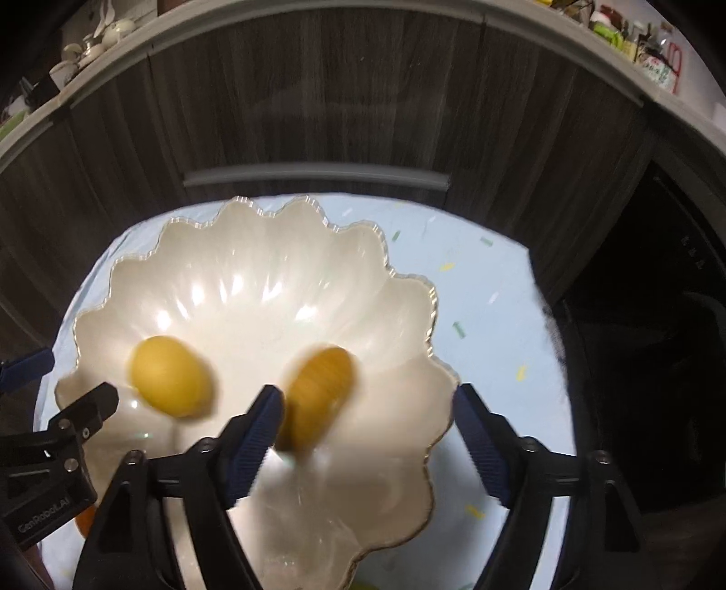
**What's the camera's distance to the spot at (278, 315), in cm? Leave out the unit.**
21.8

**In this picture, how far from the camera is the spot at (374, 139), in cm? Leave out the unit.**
42.3

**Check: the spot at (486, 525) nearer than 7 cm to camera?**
No

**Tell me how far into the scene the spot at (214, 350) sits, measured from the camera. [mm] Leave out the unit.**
199

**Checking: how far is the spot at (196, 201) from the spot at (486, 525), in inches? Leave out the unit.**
29.5

